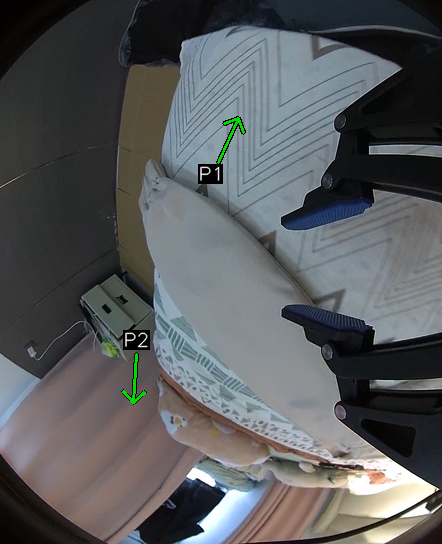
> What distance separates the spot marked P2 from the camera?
112.8 centimeters
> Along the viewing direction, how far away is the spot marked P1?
14.3 centimeters
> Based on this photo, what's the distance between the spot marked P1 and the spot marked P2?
161.1 centimeters
